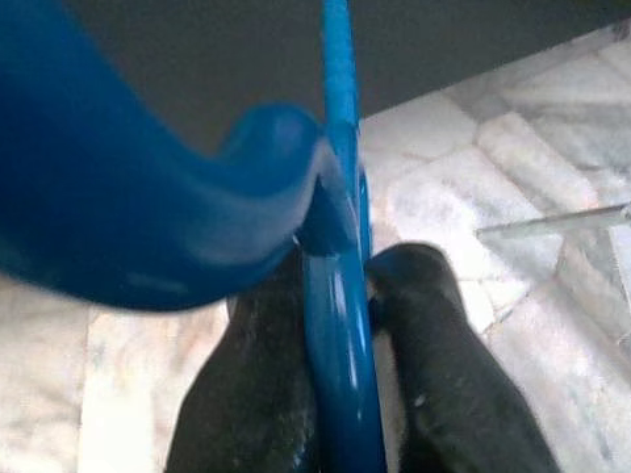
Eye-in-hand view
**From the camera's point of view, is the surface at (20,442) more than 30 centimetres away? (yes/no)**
yes

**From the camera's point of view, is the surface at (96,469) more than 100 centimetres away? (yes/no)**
no

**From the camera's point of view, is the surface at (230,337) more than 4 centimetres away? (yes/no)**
yes

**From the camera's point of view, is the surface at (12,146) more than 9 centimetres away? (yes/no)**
no

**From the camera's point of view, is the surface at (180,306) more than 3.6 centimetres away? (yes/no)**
yes

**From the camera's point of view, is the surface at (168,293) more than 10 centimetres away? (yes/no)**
no

